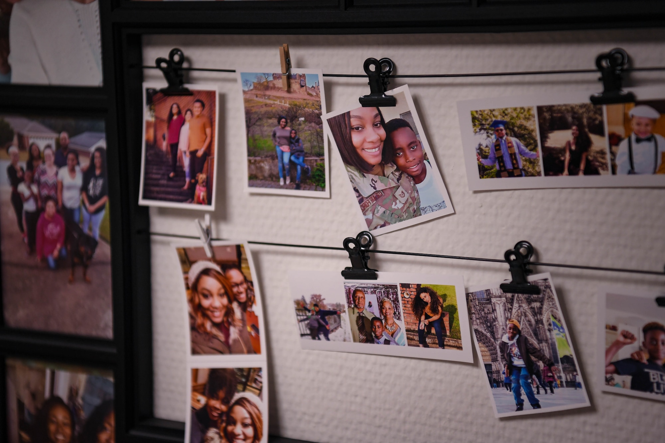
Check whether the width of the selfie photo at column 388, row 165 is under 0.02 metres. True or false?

false

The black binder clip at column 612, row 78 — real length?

approximately 0.032 metres

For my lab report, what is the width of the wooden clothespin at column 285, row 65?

approximately 0.005 metres

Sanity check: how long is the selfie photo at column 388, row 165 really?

approximately 0.087 metres

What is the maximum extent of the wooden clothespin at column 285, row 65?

approximately 0.031 metres

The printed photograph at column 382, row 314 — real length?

approximately 0.115 metres

